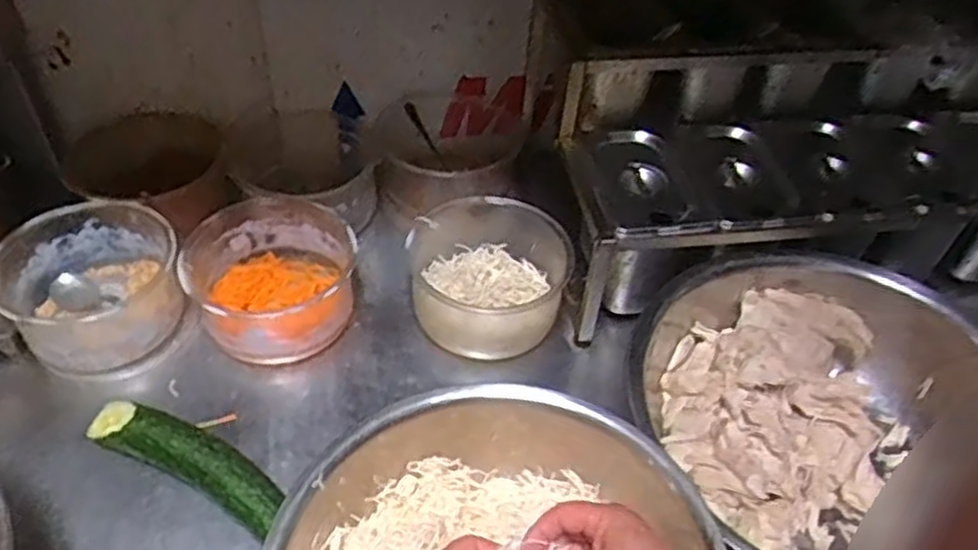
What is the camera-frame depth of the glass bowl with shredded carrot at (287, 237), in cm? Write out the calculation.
Edge pixels: (176, 264), (356, 264)
Actual size parallel to the image plane ≈ 19.4 cm
Apparent size = 356 − 176 = 180 px
Focal length ≈ 790 px
Distance from the camera = focal length × actual size / apparent size = 790 × 19.4 / 180 = 85.1 cm
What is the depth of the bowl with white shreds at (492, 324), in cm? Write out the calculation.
Edge pixels: (409, 266), (574, 266)
Actual size parallel to the image plane ≈ 18.4 cm
Apparent size = 574 − 409 = 165 px
Distance from the camera = focal length × actual size / apparent size = 790 × 18.4 / 165 = 88.1 cm
